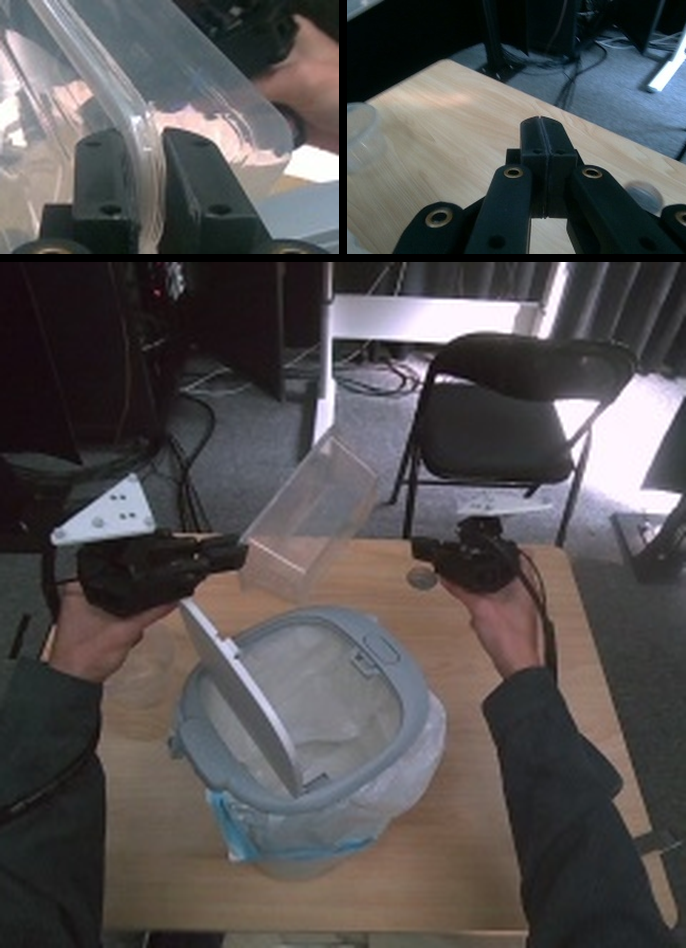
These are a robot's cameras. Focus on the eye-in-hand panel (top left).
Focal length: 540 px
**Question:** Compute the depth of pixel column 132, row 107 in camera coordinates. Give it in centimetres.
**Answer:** roughly 10.7 cm

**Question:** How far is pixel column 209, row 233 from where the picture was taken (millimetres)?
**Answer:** roughly 79 mm

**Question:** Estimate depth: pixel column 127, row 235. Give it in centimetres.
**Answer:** roughly 8.1 cm

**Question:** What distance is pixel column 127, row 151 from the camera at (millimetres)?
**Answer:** roughly 103 mm

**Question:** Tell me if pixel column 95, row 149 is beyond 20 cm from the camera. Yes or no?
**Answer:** no

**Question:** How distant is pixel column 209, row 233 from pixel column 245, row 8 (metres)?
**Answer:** roughly 0.254 m

